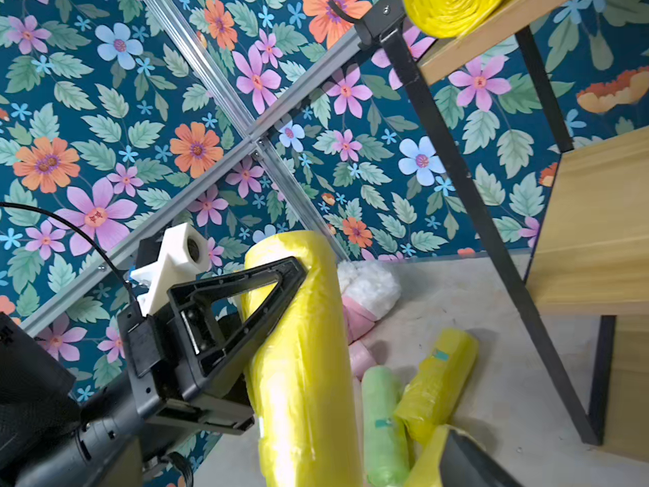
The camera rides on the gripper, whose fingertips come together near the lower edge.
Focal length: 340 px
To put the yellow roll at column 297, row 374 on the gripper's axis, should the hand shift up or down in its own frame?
down
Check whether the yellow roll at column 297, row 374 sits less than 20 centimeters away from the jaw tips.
yes
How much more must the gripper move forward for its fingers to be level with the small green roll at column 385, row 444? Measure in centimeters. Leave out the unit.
19.6
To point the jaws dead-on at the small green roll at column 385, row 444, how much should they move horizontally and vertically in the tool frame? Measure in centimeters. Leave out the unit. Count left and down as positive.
-11.5, 25.7
